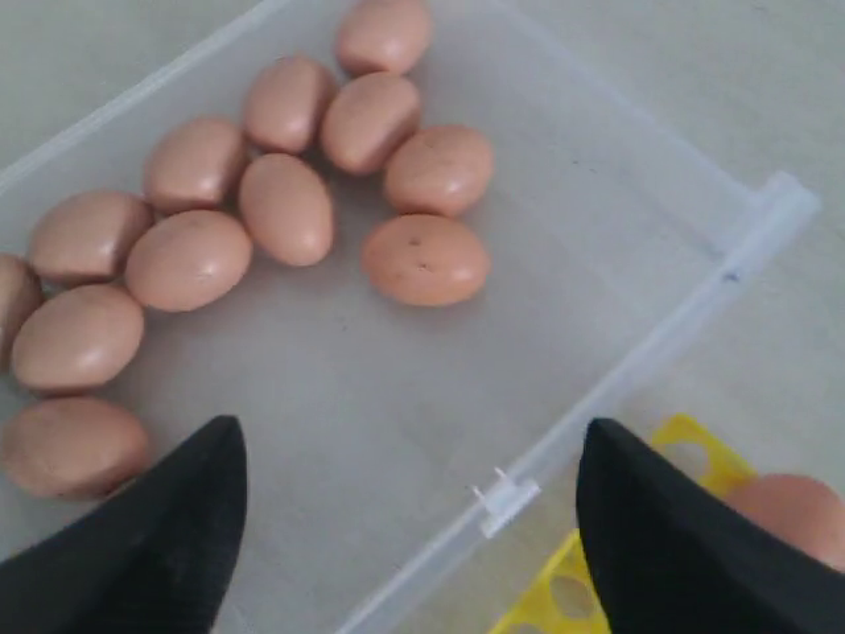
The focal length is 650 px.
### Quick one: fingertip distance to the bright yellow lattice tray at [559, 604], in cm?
19.3 centimetres

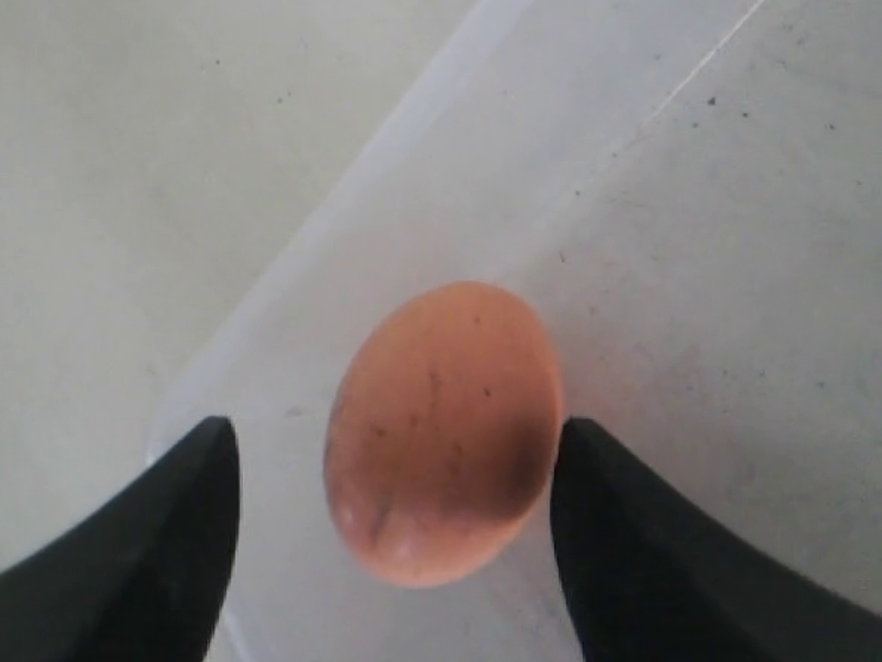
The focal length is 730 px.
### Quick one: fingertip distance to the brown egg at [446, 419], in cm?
1.1 centimetres

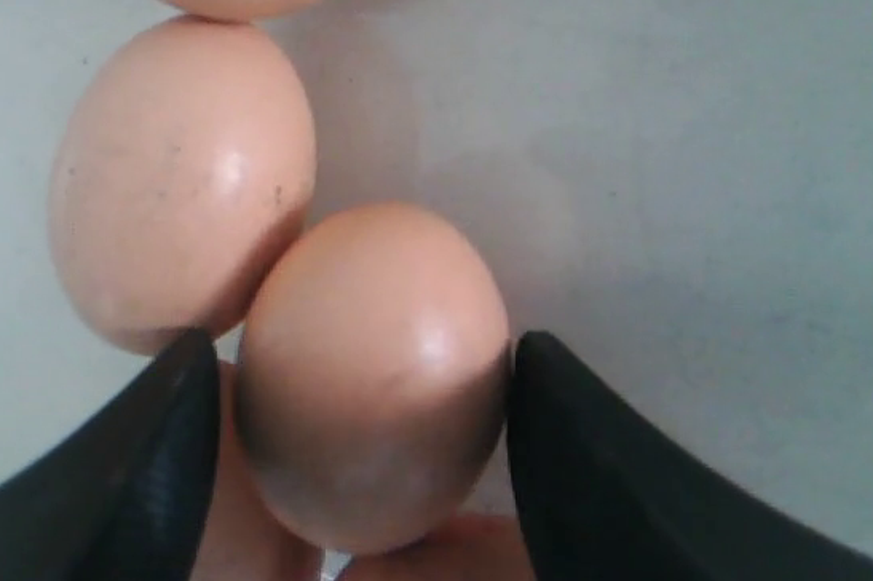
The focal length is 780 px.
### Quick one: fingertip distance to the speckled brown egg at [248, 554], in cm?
3.1 centimetres

